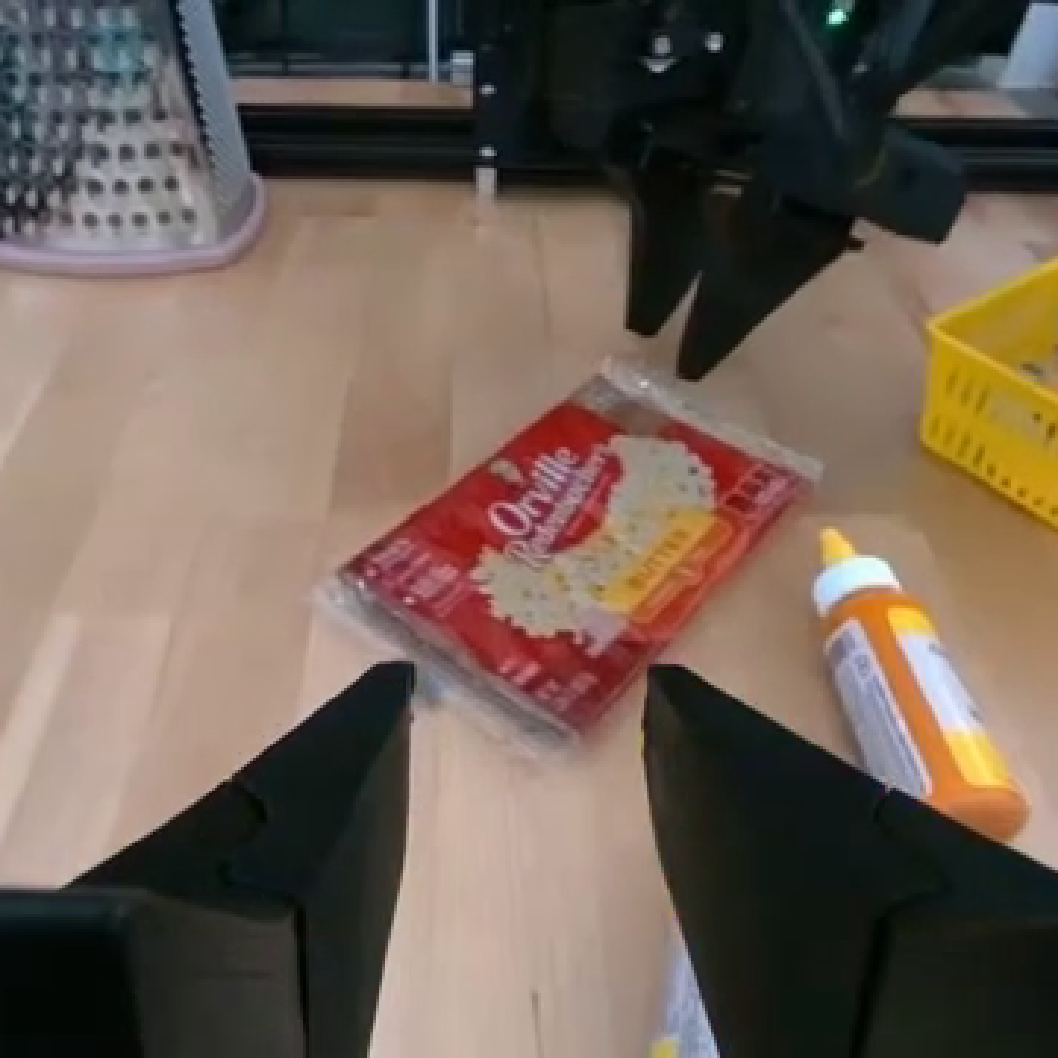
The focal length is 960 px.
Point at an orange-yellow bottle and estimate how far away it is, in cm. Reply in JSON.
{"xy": [927, 745], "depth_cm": 26.6}
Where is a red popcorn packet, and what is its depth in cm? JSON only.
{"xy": [539, 577], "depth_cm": 34.0}
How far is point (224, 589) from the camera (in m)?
0.35
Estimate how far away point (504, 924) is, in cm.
26.1
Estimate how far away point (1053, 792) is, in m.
0.29
